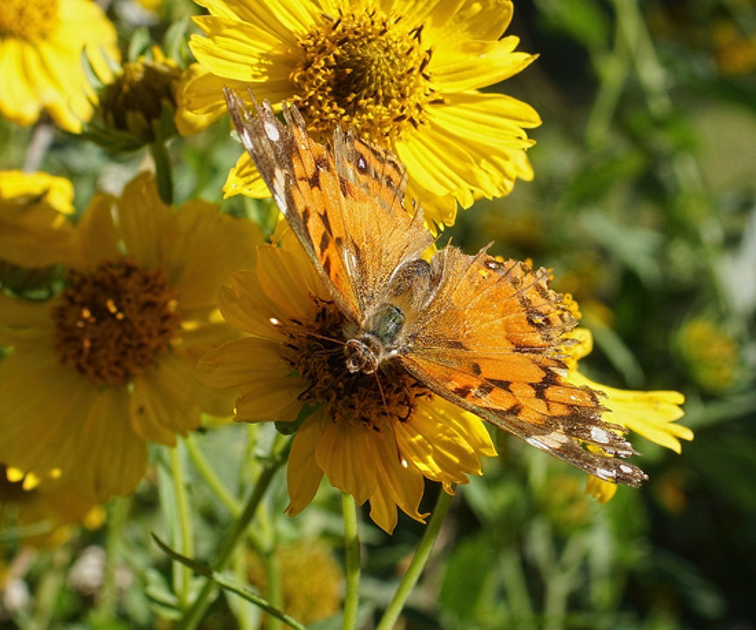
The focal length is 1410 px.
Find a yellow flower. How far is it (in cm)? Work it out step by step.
Pixel: (340, 400)
Endpoints: (224, 288), (450, 491)
Apparent size = √((450 - 224)² + (491 - 288)²) = 304 px
Real size ≈ 3.2 cm
Depth = focal length · real size / apparent size = 1410 · 3.2 / 304 = 14.8 cm
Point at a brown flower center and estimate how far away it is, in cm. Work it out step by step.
Pixel: (363, 76)
Endpoints: (293, 70), (429, 81)
Apparent size = √((429 - 293)² + (81 - 70)²) = 136 px
Real size ≈ 1.5 cm
Depth = focal length · real size / apparent size = 1410 · 1.5 / 136 = 15.6 cm
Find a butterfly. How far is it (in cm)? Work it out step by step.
Pixel: (435, 299)
Endpoints: (224, 92), (637, 484)
Apparent size = √((637 - 224)² + (484 - 92)²) = 569 px
Real size ≈ 6.1 cm
Depth = focal length · real size / apparent size = 1410 · 6.1 / 569 = 15.1 cm
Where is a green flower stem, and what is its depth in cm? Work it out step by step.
Pixel: (183, 524)
Endpoints: (179, 442), (184, 607)
Apparent size = √((184 - 179)² + (607 - 442)²) = 165 px
Real size ≈ 1.8 cm
Depth = focal length · real size / apparent size = 1410 · 1.8 / 165 = 15.4 cm
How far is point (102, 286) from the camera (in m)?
0.168
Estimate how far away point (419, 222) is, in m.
0.153
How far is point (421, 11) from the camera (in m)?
0.161
